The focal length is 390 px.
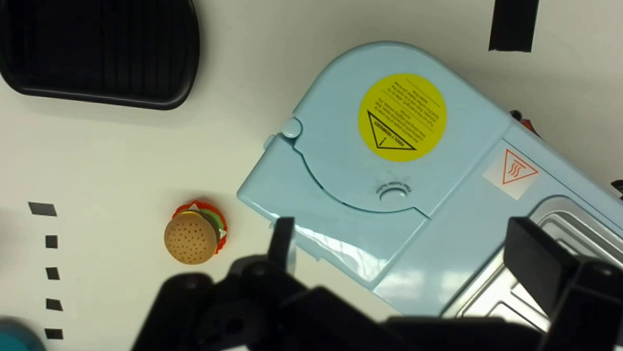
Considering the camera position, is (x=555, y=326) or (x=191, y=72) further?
(x=191, y=72)

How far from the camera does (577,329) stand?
0.268ft

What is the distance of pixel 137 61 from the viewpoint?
0.503m

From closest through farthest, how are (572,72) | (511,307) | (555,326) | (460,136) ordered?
(555,326), (460,136), (511,307), (572,72)

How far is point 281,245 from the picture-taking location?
13.2 centimetres

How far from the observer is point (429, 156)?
0.296m

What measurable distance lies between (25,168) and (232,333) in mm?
582

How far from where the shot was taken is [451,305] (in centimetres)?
32.5

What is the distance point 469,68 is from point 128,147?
1.496ft

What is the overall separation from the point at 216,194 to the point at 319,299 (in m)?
0.465

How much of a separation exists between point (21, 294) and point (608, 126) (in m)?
0.855

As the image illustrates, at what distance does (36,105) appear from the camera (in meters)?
0.534

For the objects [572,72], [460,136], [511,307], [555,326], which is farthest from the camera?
[572,72]

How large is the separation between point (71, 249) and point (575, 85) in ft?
2.349

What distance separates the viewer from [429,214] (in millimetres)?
306

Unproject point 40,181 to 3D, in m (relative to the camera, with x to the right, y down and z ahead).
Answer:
(-0.380, 0.008, 0.558)

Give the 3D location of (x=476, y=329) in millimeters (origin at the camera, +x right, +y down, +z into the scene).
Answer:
(39, 37, 91)

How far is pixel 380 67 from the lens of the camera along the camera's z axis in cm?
28.7

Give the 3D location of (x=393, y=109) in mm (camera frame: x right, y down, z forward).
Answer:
(62, -49, 292)

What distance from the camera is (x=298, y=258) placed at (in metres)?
0.552

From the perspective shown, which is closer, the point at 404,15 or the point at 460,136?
the point at 460,136

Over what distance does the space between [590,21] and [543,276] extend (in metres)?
0.462

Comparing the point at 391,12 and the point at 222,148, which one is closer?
the point at 391,12
